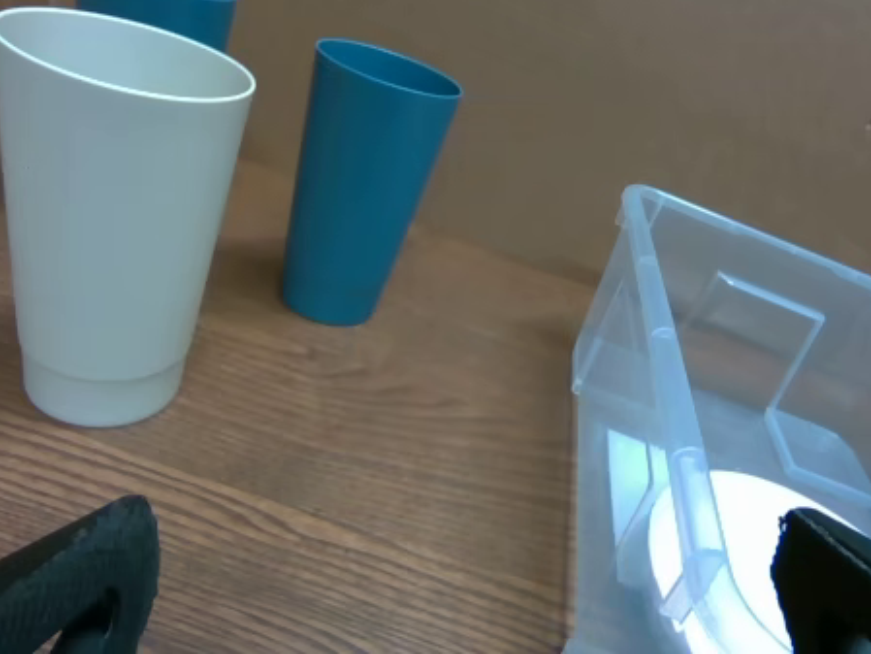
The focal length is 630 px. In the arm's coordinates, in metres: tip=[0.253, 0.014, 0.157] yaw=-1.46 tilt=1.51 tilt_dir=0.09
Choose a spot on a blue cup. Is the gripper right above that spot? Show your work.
Blue cup: pixel (381, 109)
Where the gripper would land: below the image
Error right in the image ≈ -0.048 m
Error up in the image ≈ 0.281 m
Image right, in the arm's axes = (cos(yaw), sin(yaw)) = (cos(-1.46), sin(-1.46)) = (0.111, -0.994)
Image up, in the arm's axes = (-sin(yaw), cos(yaw)) = (0.994, 0.111)
Move = error right × image right + error up × image up = -0.048 × (0.111, -0.994) + 0.281 × (0.994, 0.111) = (0.274, 0.079) m
New position = tip + move = (0.253, 0.014) + (0.274, 0.079) = (0.527, 0.093) m
Distance to move = √(0.274² + 0.079²) = 0.285 m
Lined up (within 0.02 m)? 0.285 ≥ 0.02, so no
